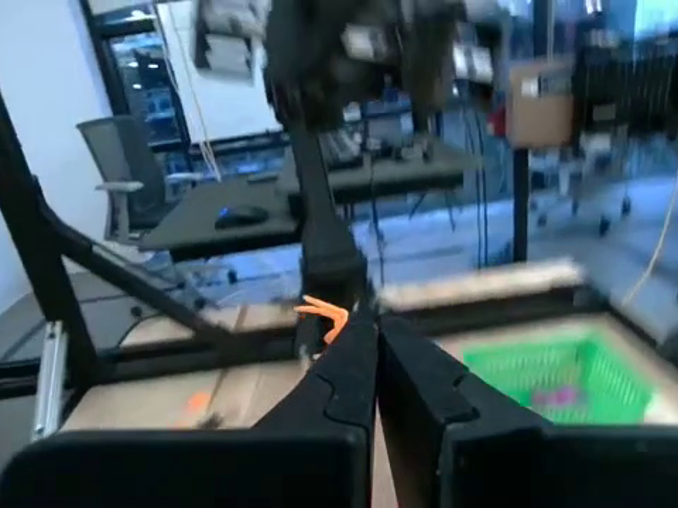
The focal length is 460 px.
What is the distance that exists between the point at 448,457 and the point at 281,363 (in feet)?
1.96

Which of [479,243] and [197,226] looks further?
[479,243]

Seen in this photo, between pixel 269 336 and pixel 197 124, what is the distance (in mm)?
2670

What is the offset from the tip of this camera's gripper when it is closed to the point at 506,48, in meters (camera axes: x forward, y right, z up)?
(0.175, 0.095, 0.147)

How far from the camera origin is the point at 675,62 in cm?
193.4

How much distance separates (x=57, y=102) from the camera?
9.843 feet

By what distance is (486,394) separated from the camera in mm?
67

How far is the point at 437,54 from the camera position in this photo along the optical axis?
22.7 cm

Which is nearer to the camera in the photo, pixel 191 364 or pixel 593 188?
pixel 191 364

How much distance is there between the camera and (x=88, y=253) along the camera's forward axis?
0.58 meters

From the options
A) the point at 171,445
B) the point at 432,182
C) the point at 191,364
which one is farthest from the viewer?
the point at 432,182

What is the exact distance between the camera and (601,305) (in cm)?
63.3

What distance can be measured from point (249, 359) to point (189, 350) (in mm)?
100

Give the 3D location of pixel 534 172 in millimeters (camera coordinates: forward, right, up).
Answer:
(3411, 1461, 607)

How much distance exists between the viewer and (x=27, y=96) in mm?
2859

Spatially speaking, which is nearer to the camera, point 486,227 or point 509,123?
point 509,123

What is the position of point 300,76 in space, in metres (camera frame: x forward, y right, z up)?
(0.248, -0.021, 0.096)

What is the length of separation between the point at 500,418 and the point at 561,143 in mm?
2346

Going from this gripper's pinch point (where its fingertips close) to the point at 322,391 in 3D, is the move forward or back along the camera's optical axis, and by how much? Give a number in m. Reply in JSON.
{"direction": "back", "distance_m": 0.042}

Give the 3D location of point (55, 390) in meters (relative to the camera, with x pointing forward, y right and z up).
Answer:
(0.572, -0.359, -0.173)

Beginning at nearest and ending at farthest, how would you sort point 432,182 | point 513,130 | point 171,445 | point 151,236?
point 171,445
point 432,182
point 151,236
point 513,130

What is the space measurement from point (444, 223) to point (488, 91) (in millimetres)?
3324

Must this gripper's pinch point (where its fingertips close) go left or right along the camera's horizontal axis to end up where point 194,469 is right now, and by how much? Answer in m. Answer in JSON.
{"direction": "left", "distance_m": 0.021}

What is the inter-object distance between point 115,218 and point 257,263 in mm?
981

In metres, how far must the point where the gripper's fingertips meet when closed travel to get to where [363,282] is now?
0.50

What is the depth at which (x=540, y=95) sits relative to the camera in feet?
6.78

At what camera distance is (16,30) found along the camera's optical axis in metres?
2.80
